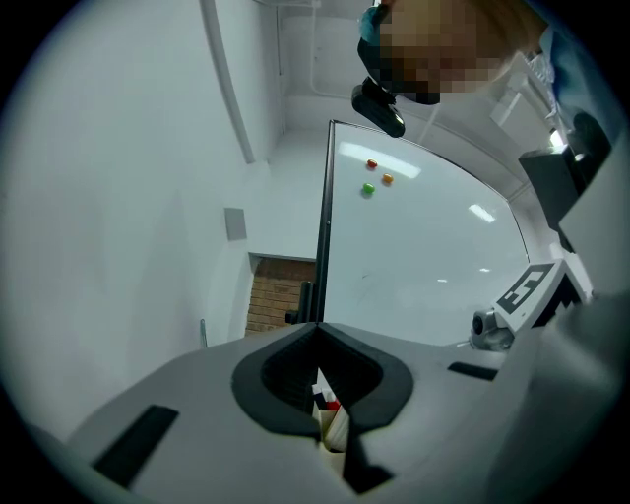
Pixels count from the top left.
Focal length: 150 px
The spot at (265, 350) appears at a camera distance of 6.3 cm.
The spot at (266, 123) appears at a camera distance of 102.0 cm.
The spot at (411, 197) appears at a camera distance of 32.1 cm.
